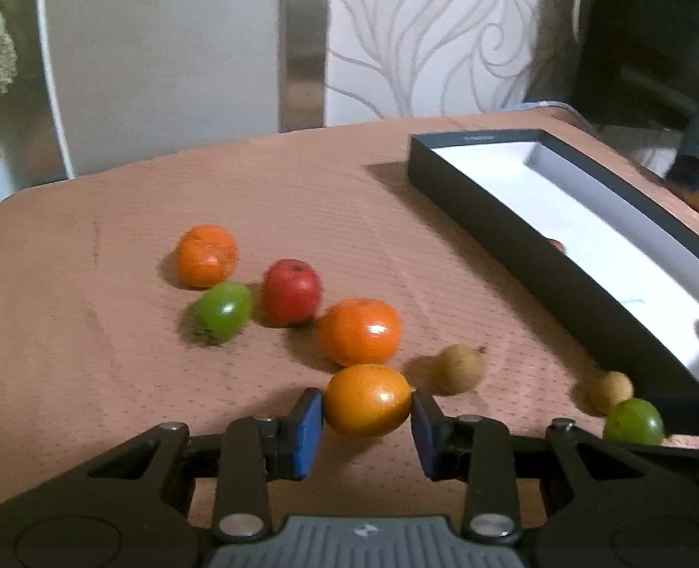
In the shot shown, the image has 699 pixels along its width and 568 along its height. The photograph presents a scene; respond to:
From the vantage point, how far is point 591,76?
1.976 ft

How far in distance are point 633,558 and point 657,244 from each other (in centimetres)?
36.3

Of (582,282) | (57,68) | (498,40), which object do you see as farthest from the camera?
(498,40)

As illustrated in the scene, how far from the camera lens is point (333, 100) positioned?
0.581m

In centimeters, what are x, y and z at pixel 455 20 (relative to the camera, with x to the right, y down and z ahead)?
(16.0, -41.7, 56.0)

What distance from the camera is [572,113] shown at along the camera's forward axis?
2.111 ft

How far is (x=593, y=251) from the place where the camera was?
30.4cm

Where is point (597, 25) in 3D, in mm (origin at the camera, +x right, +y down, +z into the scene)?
(412, -448, 532)

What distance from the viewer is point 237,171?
376mm

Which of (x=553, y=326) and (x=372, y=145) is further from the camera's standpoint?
(x=372, y=145)

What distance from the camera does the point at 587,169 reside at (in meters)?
0.364

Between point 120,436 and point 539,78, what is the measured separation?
2.620ft

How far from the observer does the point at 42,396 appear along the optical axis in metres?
0.179

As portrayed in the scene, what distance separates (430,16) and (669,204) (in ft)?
1.420

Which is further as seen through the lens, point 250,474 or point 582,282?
point 582,282

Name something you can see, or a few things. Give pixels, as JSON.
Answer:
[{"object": "red fruit", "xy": [556, 245]}]

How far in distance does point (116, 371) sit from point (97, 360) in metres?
0.016

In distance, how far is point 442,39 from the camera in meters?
0.577
